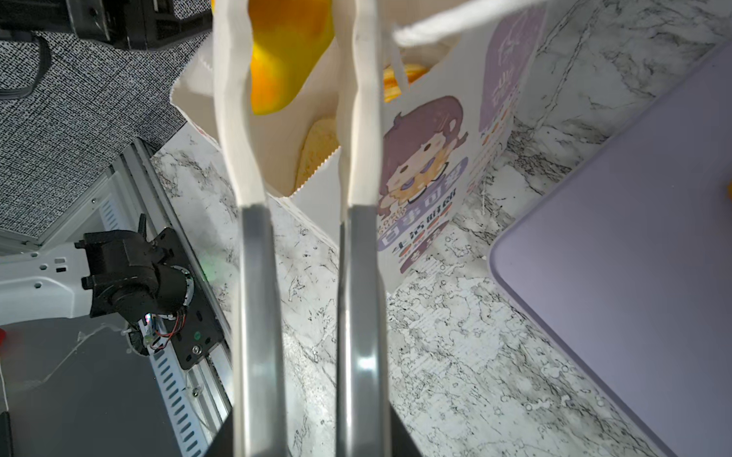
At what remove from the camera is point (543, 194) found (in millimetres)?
387

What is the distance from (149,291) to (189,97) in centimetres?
26.6

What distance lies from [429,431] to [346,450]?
1.074 ft

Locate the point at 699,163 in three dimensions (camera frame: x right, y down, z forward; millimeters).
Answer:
(307, -58, 363)

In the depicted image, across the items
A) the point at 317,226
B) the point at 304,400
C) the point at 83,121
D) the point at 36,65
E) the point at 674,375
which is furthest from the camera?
the point at 83,121

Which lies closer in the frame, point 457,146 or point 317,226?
point 317,226

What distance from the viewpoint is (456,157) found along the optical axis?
0.772ft

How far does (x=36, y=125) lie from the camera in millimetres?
447

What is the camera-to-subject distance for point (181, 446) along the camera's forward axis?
15.27 inches

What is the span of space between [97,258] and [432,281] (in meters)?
0.369

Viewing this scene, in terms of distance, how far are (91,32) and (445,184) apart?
0.234m

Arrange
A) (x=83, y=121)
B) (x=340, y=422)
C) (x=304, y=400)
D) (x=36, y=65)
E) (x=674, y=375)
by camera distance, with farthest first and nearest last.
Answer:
(x=83, y=121) > (x=36, y=65) > (x=304, y=400) > (x=674, y=375) > (x=340, y=422)

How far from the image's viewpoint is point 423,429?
0.349 meters

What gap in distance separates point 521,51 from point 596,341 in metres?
0.261

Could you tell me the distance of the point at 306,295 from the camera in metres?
0.411

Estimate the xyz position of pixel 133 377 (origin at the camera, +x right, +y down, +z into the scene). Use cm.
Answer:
(-33.5, 20.1, 42.8)

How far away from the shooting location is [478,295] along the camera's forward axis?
0.373 m

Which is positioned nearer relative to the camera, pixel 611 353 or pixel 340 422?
pixel 340 422

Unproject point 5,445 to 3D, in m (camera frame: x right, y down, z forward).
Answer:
(-0.560, 0.319, 0.433)

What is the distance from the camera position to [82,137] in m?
0.504

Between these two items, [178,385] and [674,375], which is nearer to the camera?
[674,375]

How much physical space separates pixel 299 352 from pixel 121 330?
297mm

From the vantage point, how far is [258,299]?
63 mm
